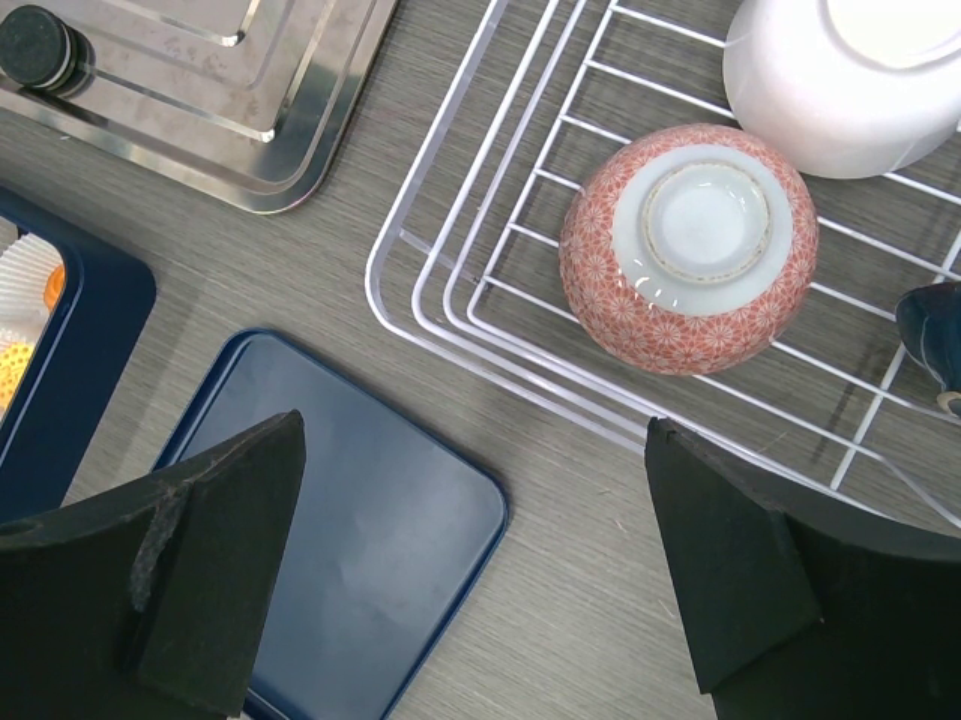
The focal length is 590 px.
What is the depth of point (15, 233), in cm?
34.4
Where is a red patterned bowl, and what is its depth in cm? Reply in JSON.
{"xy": [688, 239], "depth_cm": 22.8}
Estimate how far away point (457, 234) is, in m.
0.317
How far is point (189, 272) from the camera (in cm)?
34.1
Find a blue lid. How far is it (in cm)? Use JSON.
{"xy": [398, 525], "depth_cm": 31.8}
